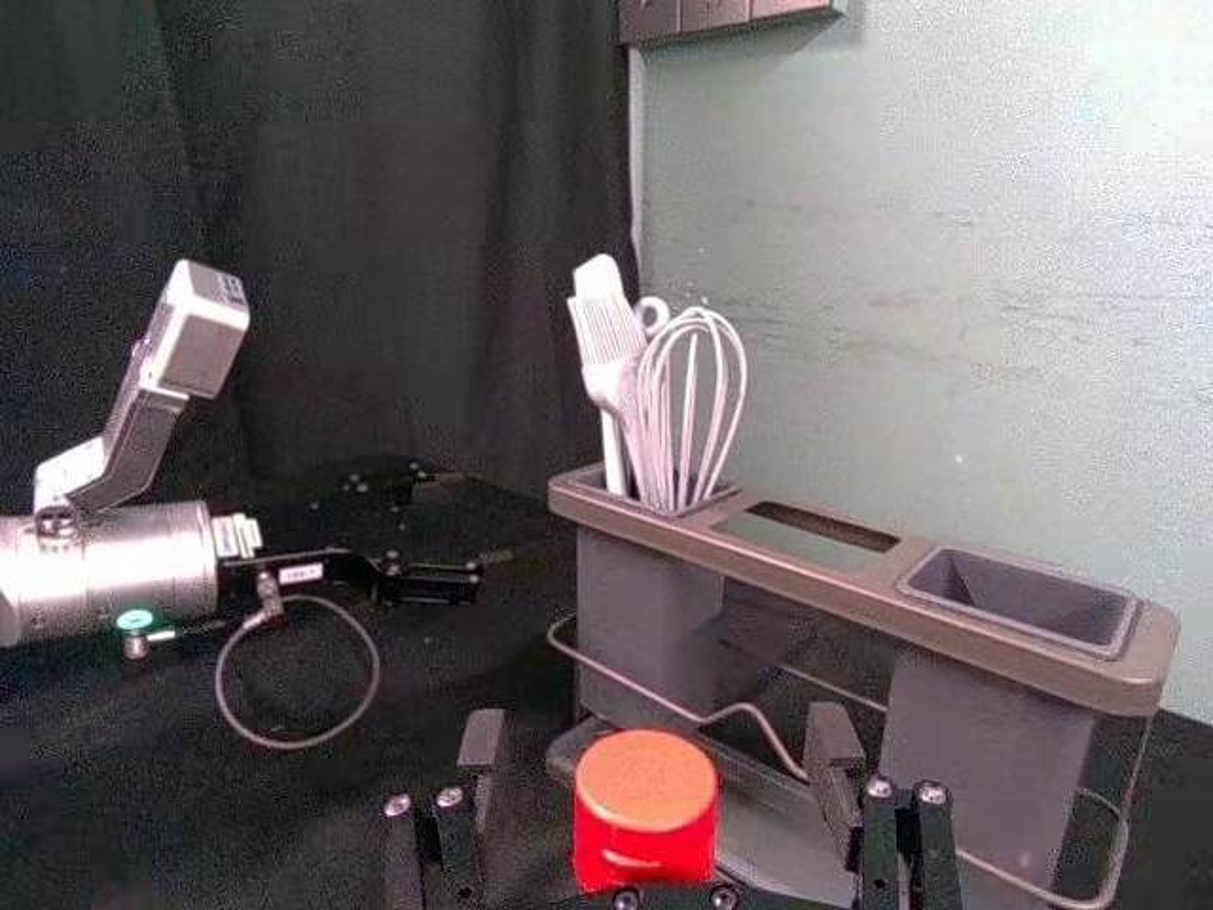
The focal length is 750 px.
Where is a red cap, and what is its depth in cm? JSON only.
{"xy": [645, 806], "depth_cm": 14.0}
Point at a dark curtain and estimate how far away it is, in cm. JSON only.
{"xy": [381, 228], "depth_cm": 81.9}
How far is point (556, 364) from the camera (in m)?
0.971
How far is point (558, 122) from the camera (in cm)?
87.4
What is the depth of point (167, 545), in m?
0.356
